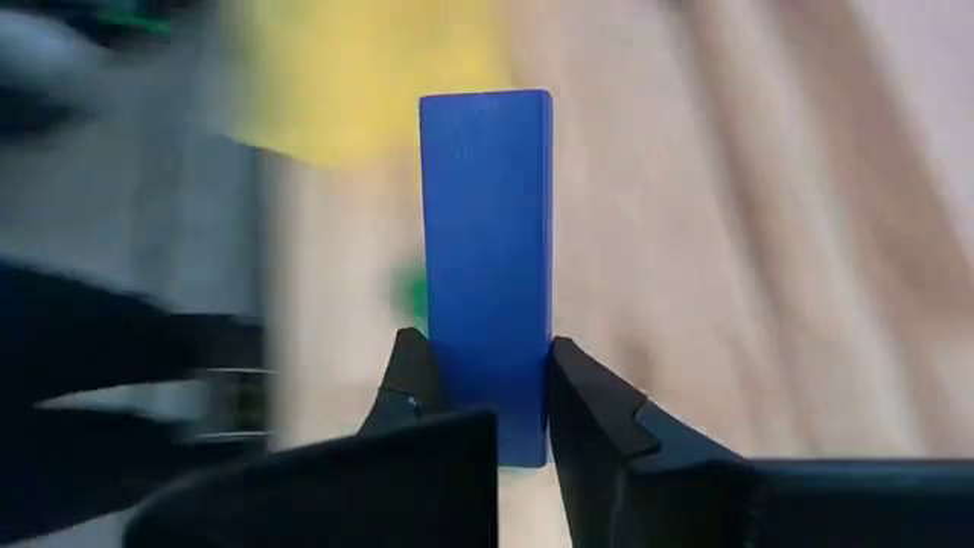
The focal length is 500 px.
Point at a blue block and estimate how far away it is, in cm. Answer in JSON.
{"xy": [484, 130], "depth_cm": 9.0}
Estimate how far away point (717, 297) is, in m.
0.253
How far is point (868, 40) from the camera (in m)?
0.250
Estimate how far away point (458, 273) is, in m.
0.096
